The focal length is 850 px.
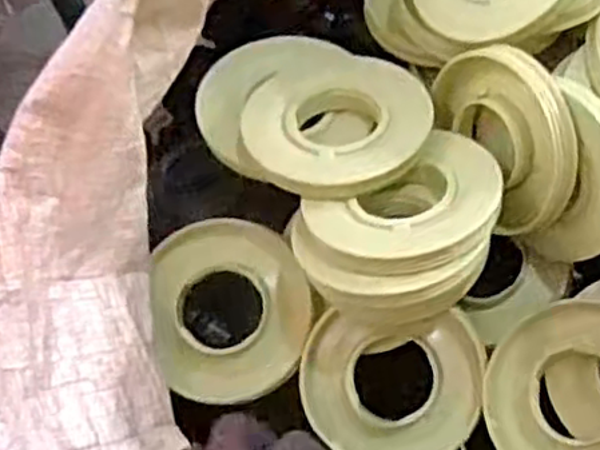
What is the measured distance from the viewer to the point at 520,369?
56.8 centimetres

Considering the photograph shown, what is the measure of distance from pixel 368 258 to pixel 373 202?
70mm

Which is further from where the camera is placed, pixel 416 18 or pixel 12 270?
pixel 416 18

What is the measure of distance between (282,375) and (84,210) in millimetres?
178

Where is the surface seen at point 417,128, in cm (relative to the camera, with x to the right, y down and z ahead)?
(8.1, -6.6, 58.1)

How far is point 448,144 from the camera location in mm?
581

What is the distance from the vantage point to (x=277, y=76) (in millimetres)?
627

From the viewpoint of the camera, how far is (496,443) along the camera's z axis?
555 millimetres

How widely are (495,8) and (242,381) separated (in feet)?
1.049

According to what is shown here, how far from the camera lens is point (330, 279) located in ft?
1.779

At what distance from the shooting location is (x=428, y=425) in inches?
23.11

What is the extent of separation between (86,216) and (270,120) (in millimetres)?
138

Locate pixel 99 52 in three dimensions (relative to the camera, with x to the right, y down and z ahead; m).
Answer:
(-0.114, -0.099, 0.516)

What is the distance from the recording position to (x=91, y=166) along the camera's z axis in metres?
0.548

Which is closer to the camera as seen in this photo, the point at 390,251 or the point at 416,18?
the point at 390,251

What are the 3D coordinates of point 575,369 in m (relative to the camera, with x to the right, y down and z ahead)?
(0.185, 0.097, 0.550)

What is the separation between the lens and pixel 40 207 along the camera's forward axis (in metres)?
0.548

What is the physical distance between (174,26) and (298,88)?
93mm

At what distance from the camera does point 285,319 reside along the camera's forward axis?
62.4 cm

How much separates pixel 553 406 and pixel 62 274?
0.338 m

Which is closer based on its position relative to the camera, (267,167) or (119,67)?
(119,67)
